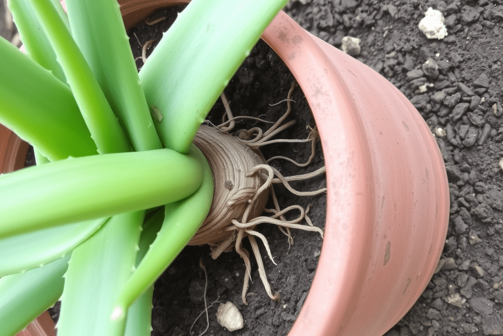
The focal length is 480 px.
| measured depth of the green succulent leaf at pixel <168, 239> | 0.251 metres |
